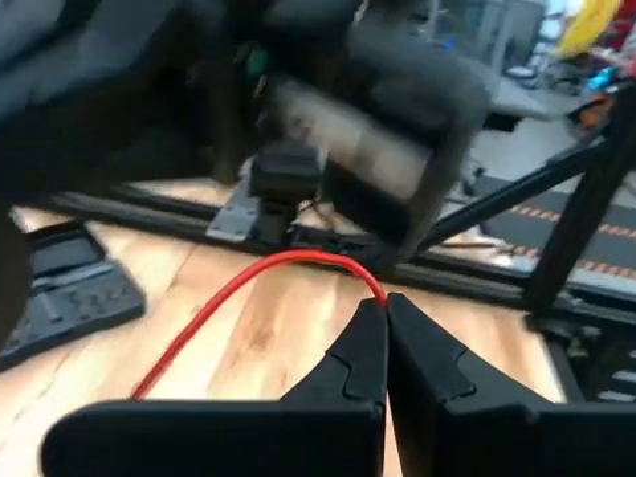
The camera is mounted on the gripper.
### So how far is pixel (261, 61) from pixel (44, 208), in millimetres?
Roughly 605 millimetres in a straight line.

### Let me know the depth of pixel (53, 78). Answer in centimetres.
10 centimetres or so.

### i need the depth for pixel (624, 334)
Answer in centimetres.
Its depth is about 57 centimetres.

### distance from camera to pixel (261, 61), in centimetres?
Depth: 11 centimetres.

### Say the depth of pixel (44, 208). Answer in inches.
Close to 24 inches.

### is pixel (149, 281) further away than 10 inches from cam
yes

